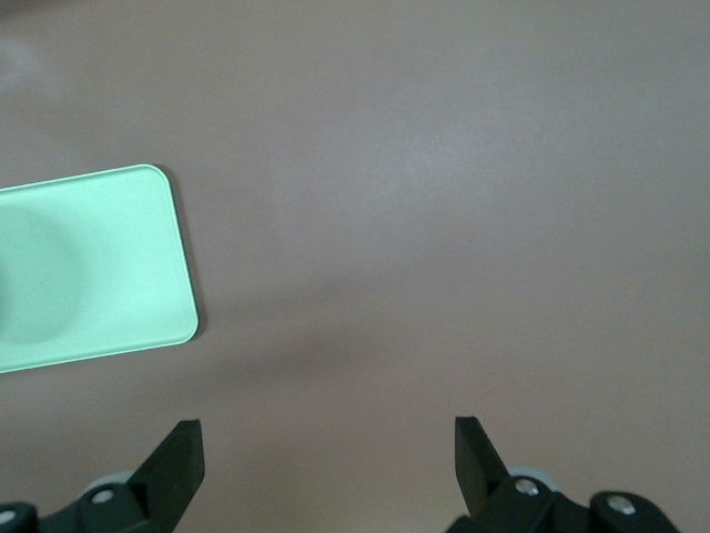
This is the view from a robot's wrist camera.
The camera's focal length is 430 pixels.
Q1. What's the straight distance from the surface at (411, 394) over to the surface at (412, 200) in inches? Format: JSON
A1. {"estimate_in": 11.4}

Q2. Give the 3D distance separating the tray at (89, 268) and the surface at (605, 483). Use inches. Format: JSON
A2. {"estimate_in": 33.5}

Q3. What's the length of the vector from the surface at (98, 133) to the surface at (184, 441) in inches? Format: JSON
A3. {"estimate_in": 24.5}

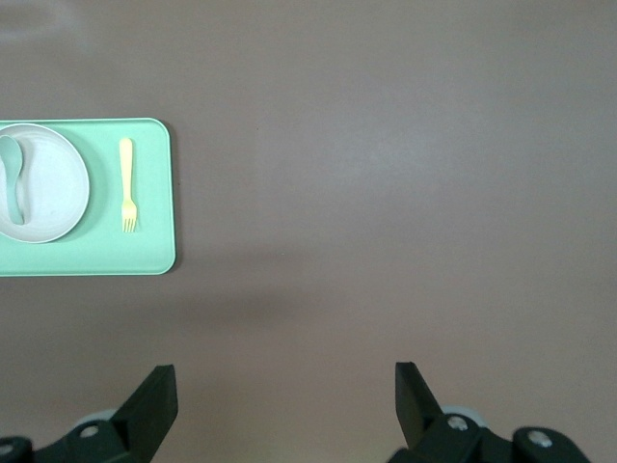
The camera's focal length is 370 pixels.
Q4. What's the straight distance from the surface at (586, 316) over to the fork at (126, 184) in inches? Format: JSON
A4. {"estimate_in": 32.6}

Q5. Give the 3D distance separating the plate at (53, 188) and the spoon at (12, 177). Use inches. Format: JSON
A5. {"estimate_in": 2.6}

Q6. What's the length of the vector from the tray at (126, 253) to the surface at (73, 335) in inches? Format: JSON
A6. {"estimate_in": 7.2}

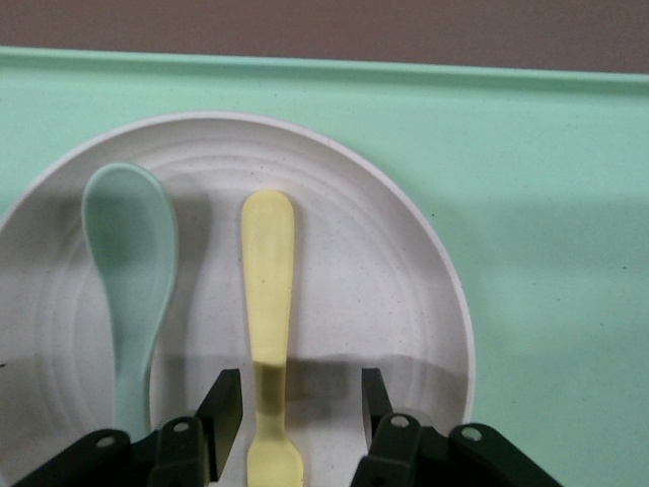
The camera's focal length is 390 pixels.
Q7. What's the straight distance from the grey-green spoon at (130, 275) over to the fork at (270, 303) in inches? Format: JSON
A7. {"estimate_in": 2.3}

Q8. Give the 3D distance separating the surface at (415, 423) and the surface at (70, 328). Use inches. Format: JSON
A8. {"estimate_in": 5.8}

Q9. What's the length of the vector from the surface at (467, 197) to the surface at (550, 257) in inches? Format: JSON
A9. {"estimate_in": 1.8}

